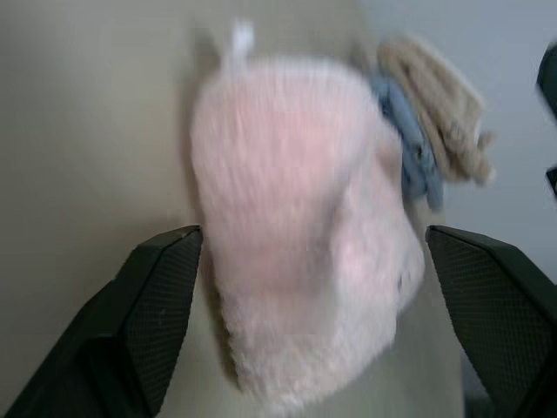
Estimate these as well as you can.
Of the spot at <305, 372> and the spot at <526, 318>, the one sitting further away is the spot at <305, 372>.
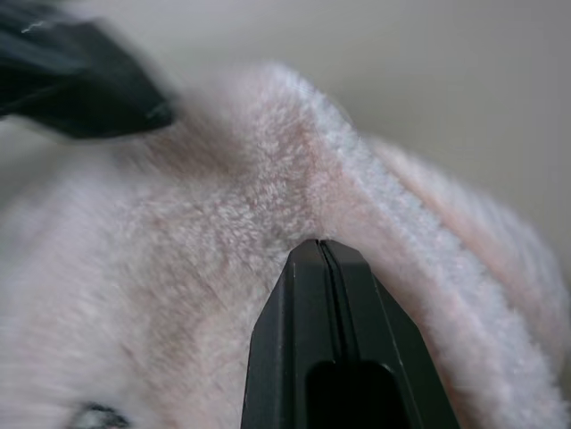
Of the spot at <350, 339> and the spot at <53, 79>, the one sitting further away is the spot at <53, 79>.
